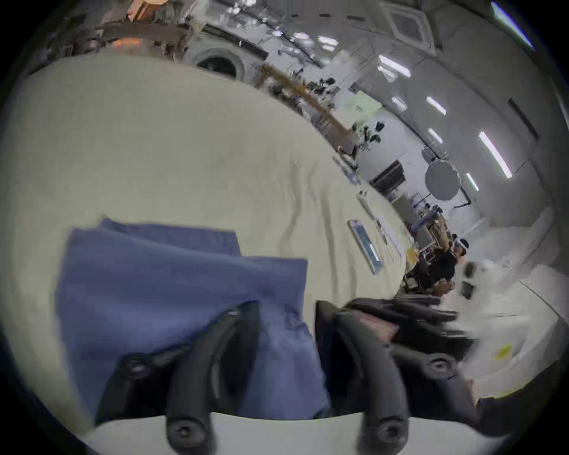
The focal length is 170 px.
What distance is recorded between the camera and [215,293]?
128 mm

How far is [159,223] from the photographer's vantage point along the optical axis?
13.1 centimetres

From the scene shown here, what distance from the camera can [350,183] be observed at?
2.270 feet

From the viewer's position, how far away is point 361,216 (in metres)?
0.529

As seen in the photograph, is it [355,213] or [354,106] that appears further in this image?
[354,106]

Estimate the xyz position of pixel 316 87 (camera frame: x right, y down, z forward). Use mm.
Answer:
(807, -3595, 3294)

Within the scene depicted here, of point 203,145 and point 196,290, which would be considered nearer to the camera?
point 196,290

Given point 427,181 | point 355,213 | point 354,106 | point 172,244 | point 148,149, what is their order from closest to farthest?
point 172,244, point 148,149, point 355,213, point 427,181, point 354,106

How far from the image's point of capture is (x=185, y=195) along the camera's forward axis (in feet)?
0.546

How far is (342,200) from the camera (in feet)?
1.563

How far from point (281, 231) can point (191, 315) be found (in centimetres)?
17.0

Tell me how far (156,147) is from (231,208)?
5.40 inches

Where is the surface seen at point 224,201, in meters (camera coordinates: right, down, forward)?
(-0.075, -0.034, 0.201)

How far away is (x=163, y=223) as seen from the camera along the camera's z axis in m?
0.134

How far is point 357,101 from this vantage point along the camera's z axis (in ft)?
13.192

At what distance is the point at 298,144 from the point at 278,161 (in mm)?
224

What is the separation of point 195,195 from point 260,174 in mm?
134

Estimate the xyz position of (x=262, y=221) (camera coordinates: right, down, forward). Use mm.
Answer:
(-31, -9, 227)

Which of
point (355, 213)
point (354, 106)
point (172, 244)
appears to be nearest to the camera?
point (172, 244)

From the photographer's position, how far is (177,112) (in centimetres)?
22.4

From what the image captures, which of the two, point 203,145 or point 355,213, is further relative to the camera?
point 355,213

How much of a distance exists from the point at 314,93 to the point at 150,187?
4.723 meters

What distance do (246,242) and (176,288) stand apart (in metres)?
0.105
